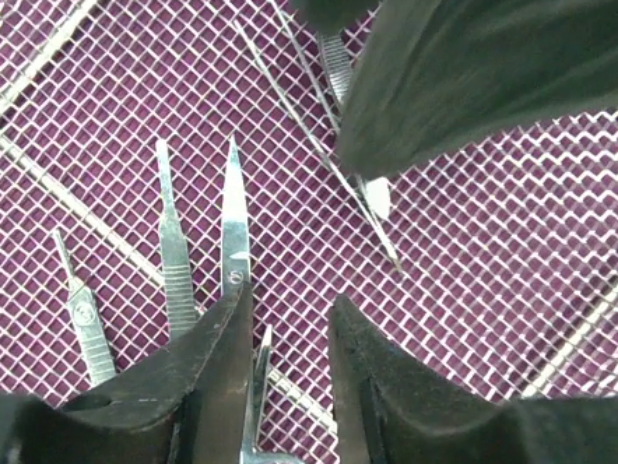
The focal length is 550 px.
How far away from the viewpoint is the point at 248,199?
192 millimetres

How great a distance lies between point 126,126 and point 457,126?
127 millimetres

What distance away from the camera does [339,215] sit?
0.192m

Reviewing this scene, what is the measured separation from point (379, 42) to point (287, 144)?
10.9 centimetres

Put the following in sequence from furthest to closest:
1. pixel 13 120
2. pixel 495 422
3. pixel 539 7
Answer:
pixel 13 120 > pixel 539 7 > pixel 495 422

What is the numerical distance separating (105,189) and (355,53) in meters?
0.099

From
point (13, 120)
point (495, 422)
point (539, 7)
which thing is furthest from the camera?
point (13, 120)

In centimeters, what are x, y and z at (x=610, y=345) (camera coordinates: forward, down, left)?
(20.0, 4.1, -10.9)

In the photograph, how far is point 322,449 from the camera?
0.644 feet

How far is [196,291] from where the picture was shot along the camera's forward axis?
0.190 meters

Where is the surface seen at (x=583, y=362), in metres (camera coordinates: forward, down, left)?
(0.201, 0.048, -0.100)

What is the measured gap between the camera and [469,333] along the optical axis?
0.197 metres

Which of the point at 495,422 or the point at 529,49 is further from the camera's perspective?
the point at 529,49

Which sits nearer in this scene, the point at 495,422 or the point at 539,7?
the point at 495,422

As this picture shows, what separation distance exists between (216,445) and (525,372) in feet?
0.477

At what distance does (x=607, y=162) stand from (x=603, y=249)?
3.1cm

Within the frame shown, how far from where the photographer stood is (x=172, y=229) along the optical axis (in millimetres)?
188

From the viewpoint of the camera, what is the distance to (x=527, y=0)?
0.078 meters

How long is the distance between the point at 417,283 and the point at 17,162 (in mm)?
146

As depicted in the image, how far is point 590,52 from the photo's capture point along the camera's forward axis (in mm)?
87

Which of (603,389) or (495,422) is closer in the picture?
(495,422)

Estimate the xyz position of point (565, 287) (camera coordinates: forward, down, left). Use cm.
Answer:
(19.9, 2.0, -9.3)

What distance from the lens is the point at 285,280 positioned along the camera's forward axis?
0.635 feet
